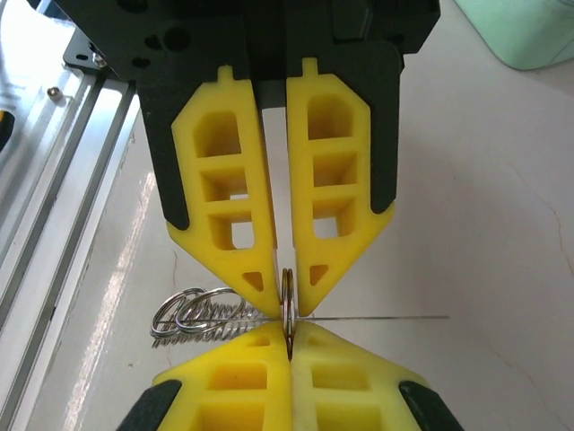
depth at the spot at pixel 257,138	83 mm
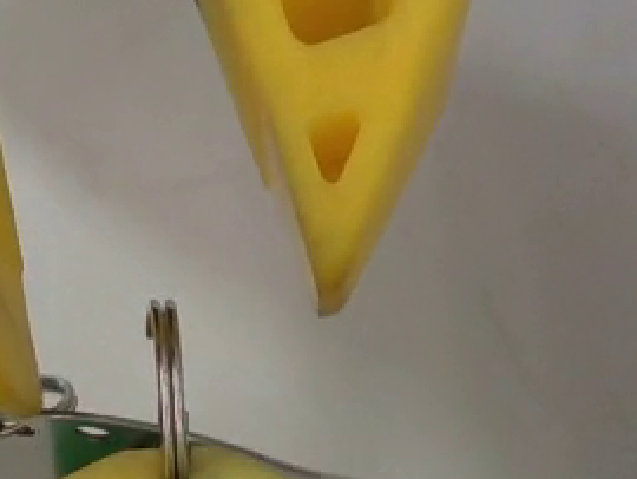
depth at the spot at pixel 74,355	305 mm
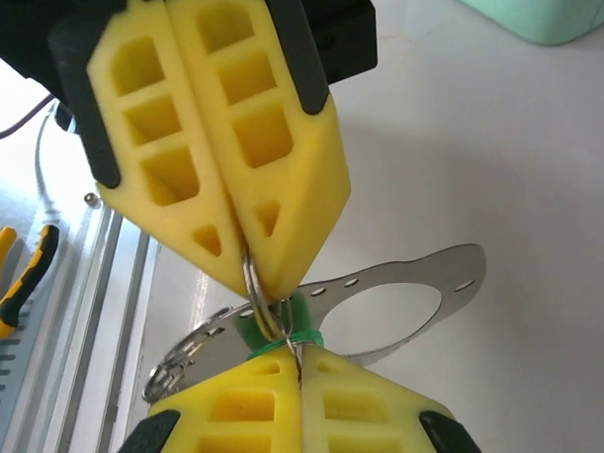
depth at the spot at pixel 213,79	75 mm
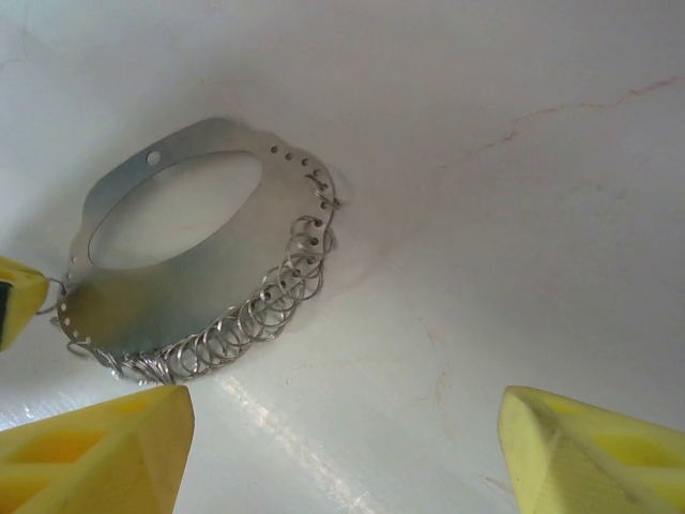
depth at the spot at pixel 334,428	198 mm
